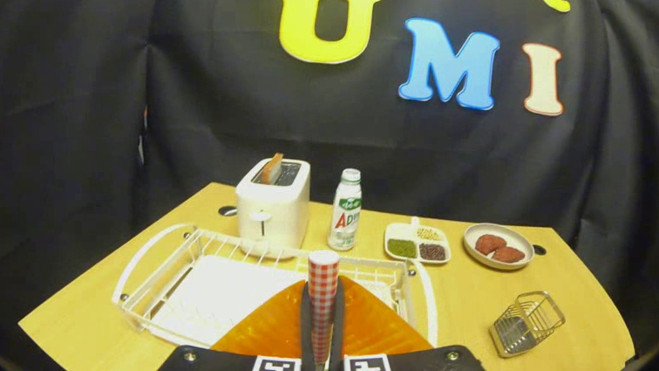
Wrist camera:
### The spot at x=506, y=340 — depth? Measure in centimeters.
Approximately 31.9 cm

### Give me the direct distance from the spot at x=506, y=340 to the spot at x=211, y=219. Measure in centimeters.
Approximately 67.4 cm

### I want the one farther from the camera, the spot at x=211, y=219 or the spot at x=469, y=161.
The spot at x=469, y=161

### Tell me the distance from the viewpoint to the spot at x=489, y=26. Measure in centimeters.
Approximately 69.3 cm

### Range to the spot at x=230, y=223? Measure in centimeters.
Approximately 64.1 cm

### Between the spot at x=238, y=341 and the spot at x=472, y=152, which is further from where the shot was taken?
The spot at x=472, y=152

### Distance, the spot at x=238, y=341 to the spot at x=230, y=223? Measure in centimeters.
Approximately 59.2 cm

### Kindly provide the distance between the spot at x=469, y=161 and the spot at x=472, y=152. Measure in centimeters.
Approximately 3.7 cm

